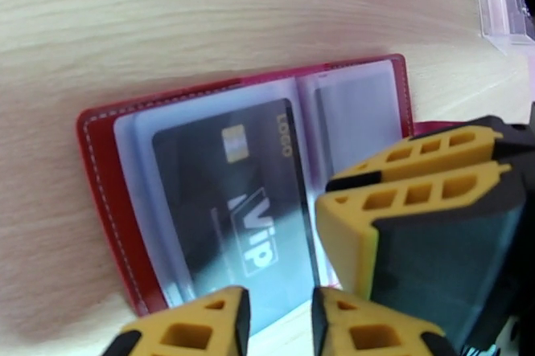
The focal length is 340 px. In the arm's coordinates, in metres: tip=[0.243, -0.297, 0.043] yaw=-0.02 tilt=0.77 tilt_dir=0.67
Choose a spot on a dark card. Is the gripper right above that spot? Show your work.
Dark card: at (224, 203)
Where the gripper would land: (235, 268)
Error right in the image ≈ -0.003 m
Error up in the image ≈ 0.025 m
Image right, in the arm's axes = (cos(yaw), sin(yaw)) = (cos(-0.02), sin(-0.02)) = (1.000, -0.020)
Image up, in the arm's axes = (-sin(yaw), cos(yaw)) = (0.020, 1.000)
Move = error right × image right + error up × image up = -0.003 × (1.000, -0.020) + 0.025 × (0.020, 1.000) = (-0.003, 0.025) m
New position = tip + move = (0.243, -0.297) + (-0.003, 0.025) = (0.240, -0.272) m
Distance to move = √((-0.003)² + 0.025²) = 0.025 m
Lined up (within 0.02 m)? 0.025 ≥ 0.02, so no
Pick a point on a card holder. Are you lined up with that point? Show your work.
Card holder: at (103, 187)
Where the gripper would land: (235, 268)
Error right in the image ≈ -0.043 m
Error up in the image ≈ 0.032 m
Image right, in the arm's axes = (cos(yaw), sin(yaw)) = (cos(-0.02), sin(-0.02)) = (1.000, -0.020)
Image up, in the arm's axes = (-sin(yaw), cos(yaw)) = (0.020, 1.000)
Move = error right × image right + error up × image up = -0.043 × (1.000, -0.020) + 0.032 × (0.020, 1.000) = (-0.042, 0.033) m
New position = tip + move = (0.243, -0.297) + (-0.042, 0.033) = (0.201, -0.264) m
Distance to move = √((-0.042)² + 0.033²) = 0.053 m
Lined up (within 0.02 m)? 0.053 ≥ 0.02, so no
